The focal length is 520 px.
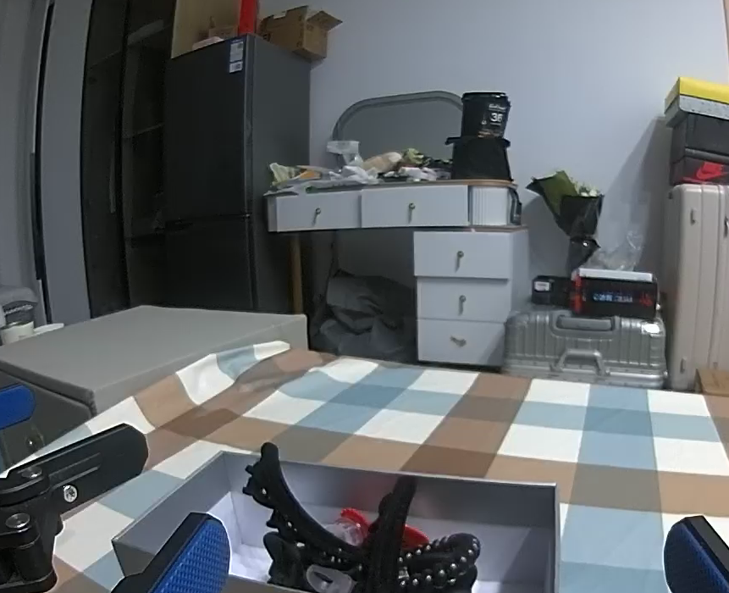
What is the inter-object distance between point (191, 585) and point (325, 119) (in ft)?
8.147

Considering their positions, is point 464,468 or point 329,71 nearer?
point 464,468

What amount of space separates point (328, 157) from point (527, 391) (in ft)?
6.781

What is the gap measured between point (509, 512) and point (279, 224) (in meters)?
1.902

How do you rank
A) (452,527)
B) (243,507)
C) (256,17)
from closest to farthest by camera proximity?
(452,527)
(243,507)
(256,17)

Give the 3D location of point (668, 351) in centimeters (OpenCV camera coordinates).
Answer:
(95.4, 15.4, 144.4)

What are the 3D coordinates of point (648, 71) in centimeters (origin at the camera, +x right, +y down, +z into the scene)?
(108.3, -94.9, 173.5)

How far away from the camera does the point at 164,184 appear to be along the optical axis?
2271 mm

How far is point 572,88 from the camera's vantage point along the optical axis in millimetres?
1887

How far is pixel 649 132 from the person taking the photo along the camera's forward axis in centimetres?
177.9

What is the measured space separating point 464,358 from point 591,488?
149.9cm

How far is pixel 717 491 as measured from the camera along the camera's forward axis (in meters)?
0.285

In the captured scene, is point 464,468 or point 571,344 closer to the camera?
point 464,468

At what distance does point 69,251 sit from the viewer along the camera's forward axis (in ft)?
8.998

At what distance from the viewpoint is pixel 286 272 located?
7.369ft

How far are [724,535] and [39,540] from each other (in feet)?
1.127

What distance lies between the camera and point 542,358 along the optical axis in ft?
4.653

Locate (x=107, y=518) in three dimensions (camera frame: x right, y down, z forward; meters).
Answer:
(-0.188, 0.146, 0.314)

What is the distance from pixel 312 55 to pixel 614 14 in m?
1.359

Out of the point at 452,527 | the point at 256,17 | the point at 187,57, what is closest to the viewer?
the point at 452,527

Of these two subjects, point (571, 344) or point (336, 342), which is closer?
point (571, 344)

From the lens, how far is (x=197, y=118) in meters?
2.112

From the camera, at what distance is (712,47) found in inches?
62.68
